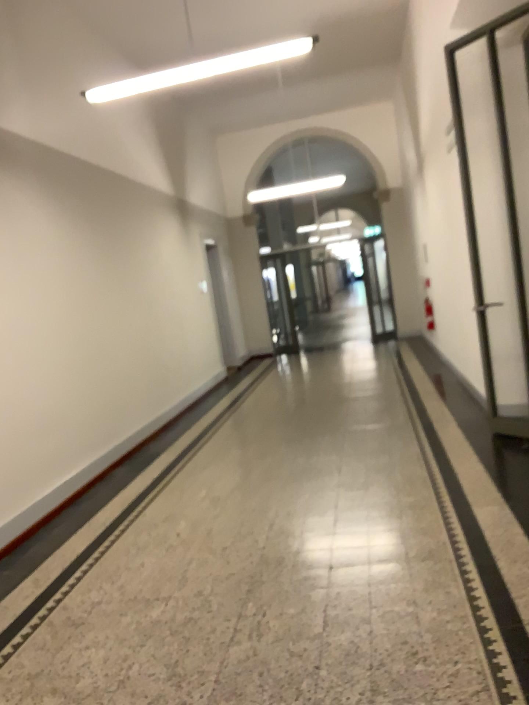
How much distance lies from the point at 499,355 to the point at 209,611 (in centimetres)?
307

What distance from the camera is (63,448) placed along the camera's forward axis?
15.9 ft

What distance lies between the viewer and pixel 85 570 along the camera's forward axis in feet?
11.4

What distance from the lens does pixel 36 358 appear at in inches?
183

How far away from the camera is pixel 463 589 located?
2662 mm

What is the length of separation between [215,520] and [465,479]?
1670 mm

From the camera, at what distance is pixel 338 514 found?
145 inches

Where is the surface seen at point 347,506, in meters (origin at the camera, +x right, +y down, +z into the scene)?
(0.52, 0.99, 3.80)

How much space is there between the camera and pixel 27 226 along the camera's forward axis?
4770mm

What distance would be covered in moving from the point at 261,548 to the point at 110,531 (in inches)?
46.6

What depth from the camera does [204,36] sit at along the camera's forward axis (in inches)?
145

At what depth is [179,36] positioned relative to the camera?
370 cm

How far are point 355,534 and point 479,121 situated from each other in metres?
3.27

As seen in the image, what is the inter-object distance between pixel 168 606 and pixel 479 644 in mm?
1450

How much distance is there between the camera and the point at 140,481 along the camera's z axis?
196 inches

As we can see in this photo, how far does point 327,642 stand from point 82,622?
4.05ft

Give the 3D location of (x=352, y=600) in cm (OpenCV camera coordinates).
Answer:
(40, 114, 272)

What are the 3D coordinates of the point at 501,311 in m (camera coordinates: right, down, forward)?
(1.80, -0.30, 4.56)
